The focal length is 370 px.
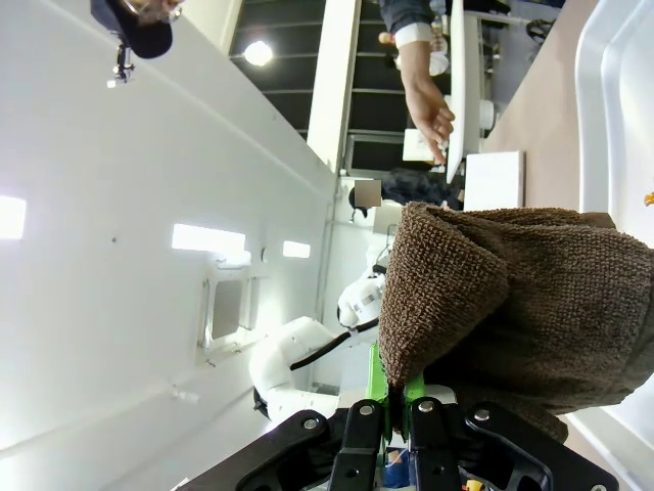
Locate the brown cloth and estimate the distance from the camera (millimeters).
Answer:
(511, 298), 112 millimeters

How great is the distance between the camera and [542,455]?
69 millimetres

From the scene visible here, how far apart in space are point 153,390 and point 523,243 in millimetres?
2622

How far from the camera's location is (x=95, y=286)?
1.764 meters

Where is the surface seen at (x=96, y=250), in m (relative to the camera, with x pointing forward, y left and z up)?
(1.754, 1.205, 0.035)

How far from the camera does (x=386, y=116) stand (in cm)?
586.3

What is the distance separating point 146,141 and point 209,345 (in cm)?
170.2

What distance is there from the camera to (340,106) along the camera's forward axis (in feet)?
18.137

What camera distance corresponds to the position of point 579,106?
276mm

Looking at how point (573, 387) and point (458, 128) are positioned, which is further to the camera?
point (458, 128)

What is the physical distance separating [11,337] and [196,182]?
5.611 feet

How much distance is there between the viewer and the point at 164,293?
92.73 inches

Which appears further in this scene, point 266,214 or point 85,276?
point 266,214

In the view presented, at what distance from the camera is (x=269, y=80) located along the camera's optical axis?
5.502 metres

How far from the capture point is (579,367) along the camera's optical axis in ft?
0.354

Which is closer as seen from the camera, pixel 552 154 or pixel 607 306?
pixel 607 306

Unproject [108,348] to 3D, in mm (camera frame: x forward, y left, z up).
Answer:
(1869, 1225, -527)

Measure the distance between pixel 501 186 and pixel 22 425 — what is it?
2.060m
